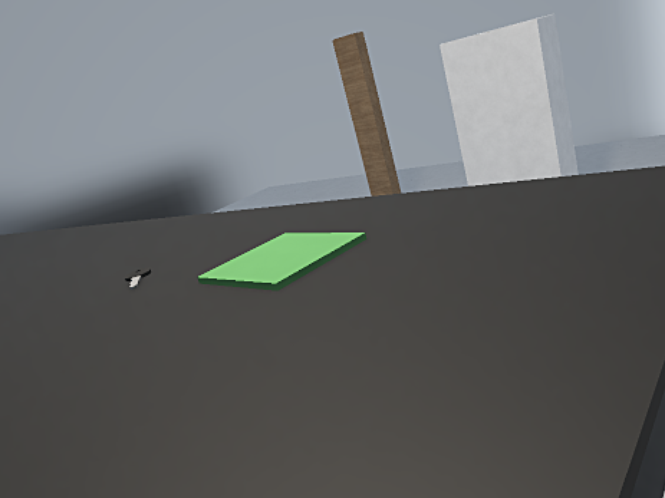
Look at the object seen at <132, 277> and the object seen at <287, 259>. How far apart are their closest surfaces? approximately 0.064 m
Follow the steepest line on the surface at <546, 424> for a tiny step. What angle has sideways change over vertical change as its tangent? approximately 90°
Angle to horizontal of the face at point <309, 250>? approximately 0°
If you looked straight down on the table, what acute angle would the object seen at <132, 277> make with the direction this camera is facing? approximately 6°
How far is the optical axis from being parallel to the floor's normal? approximately 74°
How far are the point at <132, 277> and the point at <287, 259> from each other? approximately 0.149 m
